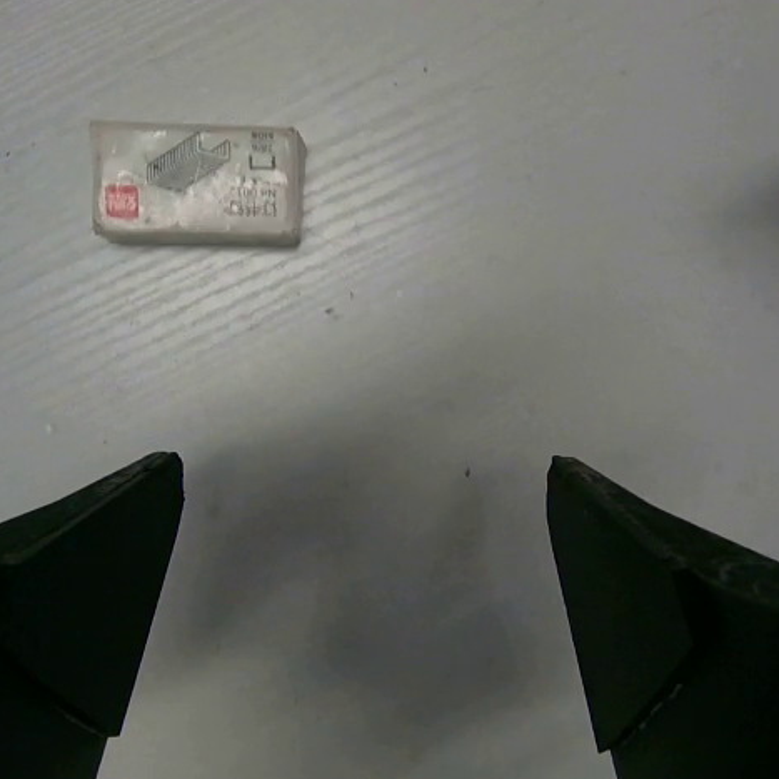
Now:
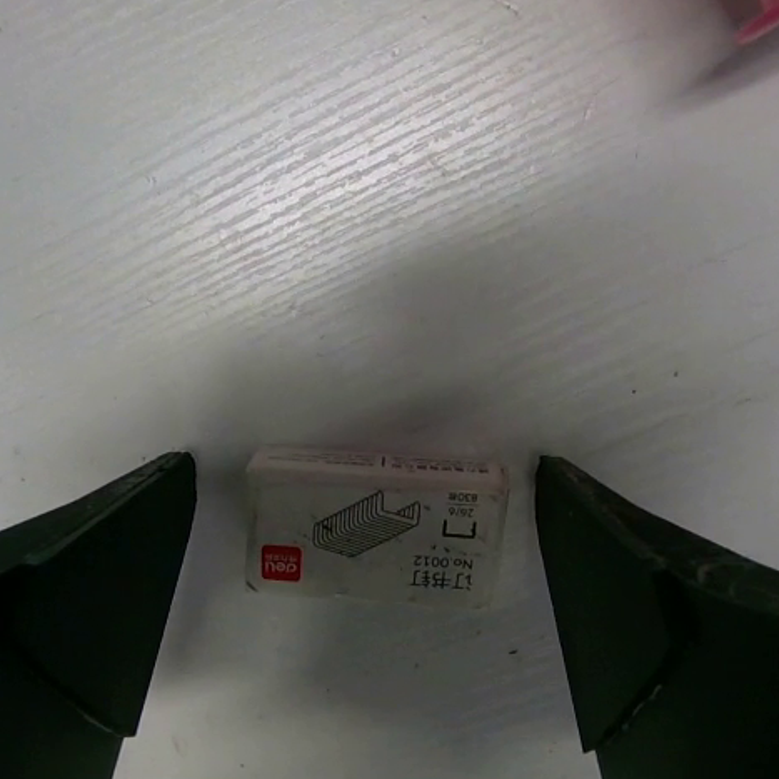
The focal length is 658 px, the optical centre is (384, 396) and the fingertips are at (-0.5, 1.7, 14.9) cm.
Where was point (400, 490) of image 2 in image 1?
[213, 130]
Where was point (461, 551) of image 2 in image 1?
[265, 181]
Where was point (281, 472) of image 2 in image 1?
[116, 122]
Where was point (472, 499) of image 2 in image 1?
[270, 137]
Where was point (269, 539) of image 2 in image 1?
[111, 179]
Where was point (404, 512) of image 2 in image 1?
[217, 150]
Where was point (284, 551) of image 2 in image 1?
[124, 190]
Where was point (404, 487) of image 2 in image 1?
[216, 129]
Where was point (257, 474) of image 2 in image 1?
[98, 123]
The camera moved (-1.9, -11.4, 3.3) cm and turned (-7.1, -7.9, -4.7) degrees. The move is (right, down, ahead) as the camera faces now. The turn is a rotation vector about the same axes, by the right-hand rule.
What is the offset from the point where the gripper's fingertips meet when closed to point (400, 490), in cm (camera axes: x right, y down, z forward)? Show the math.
Same point in image 1: (213, 130)
Lens distortion: small
With the camera's turn undone = (213, 130) rotated by (7.1, 7.9, 4.7) degrees = (326, 27)
Disparity in y = 27 - 490 = -463 px
Pixels from centre = 27 - 396 = -369 px
Depth = (focal length * move down - pixels from centre * move ahead) / disparity = (658 * (-11.4) - (-369) * 3.3) / (-463) = (-7501.2 - (-1217.7)) / (-463) = -6283.5 / (-463) = 13.6 cm
Right of the camera = (x - centre x) * depth / focal length = (400 - 384) * 13.6 / 658 = 0.3 cm
Down from the camera = (y - centre y) * depth / focal length = (490 - 396) * 13.6 / 658 = 1.9 cm
From the fingertips = (right, down, depth) - fingertips = (0.3, 1.9, 13.6) - (-0.5, 1.7, 14.9) = (0.8, 0.2, -1.3) cm
Between the fingers? yes
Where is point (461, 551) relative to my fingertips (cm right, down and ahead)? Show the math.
Same point in image 1: (265, 181)
Lens distortion: small
With the camera's turn undone = (265, 181) rotated by (7.1, 7.9, 4.7) degrees = (375, 84)
Disparity in y = 84 - 551 = -467 px
Pixels from centre = 84 - 396 = -312 px
Depth = (focal length * move down - pixels from centre * move ahead) / disparity = (658 * (-11.4) - (-312) * 3.3) / (-467) = (-7501.2 - (-1029.6)) / (-467) = -6471.6 / (-467) = 13.9 cm
Right of the camera = (x - centre x) * depth / focal length = (461 - 384) * 13.9 / 658 = 1.6 cm
Down from the camera = (y - centre y) * depth / focal length = (551 - 396) * 13.9 / 658 = 3.3 cm
From the fingertips = (right, down, depth) - fingertips = (1.6, 3.3, 13.9) - (-0.5, 1.7, 14.9) = (2.1, 1.6, -1.0) cm
Between the fingers? maybe
